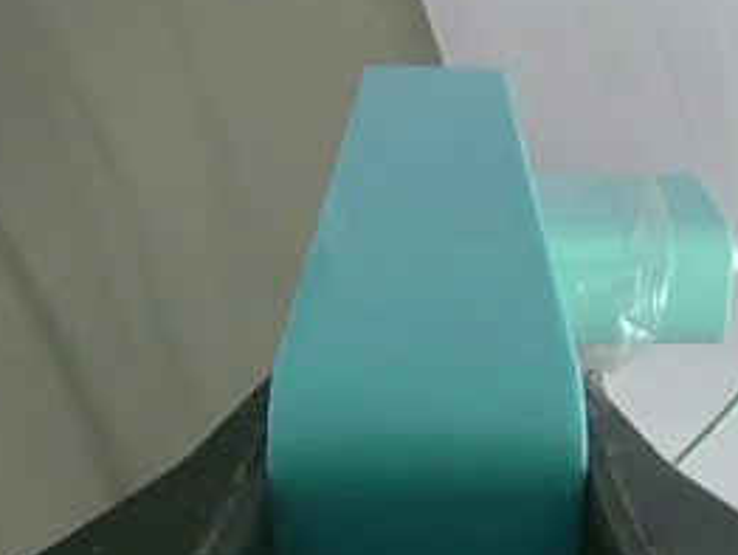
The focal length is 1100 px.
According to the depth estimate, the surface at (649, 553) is 8 cm from the camera.
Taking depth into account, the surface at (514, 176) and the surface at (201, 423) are 29 cm apart.
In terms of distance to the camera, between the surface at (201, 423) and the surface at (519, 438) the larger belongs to the surface at (201, 423).
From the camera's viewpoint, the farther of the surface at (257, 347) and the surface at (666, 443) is the surface at (666, 443).
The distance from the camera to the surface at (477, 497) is 10 cm.
